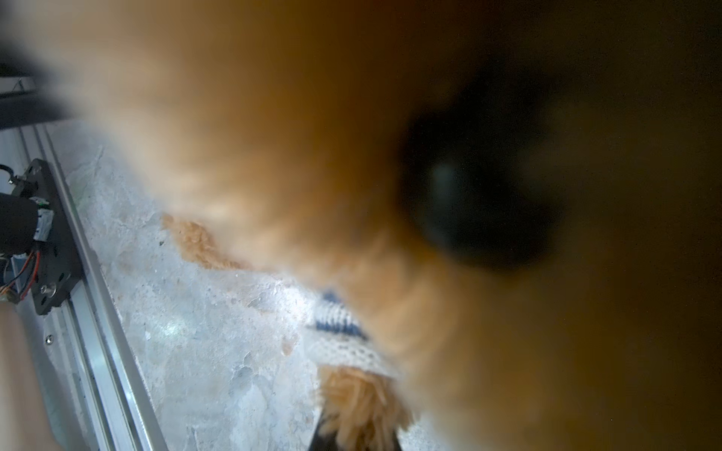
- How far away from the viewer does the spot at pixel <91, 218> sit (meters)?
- about 0.293 meters
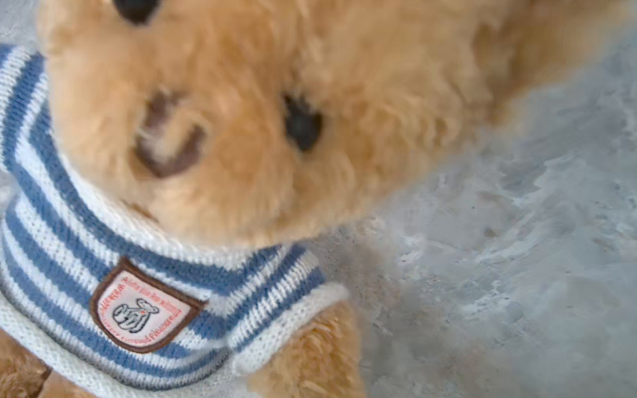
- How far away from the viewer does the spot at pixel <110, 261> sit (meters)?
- about 0.119 meters
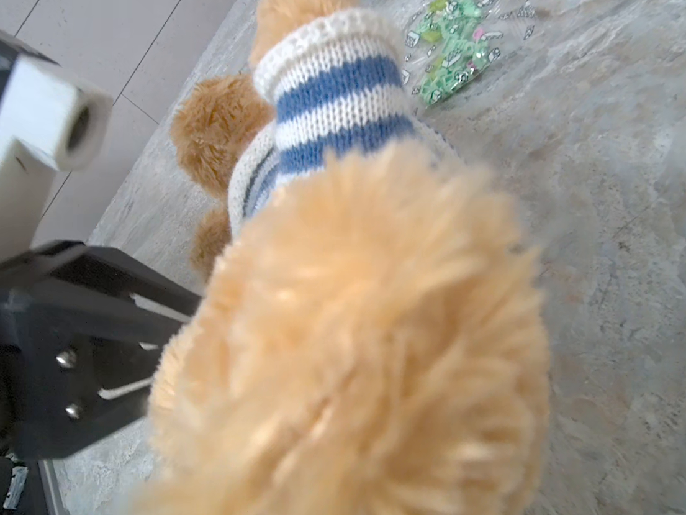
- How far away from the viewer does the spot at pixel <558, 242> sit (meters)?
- about 0.198 meters
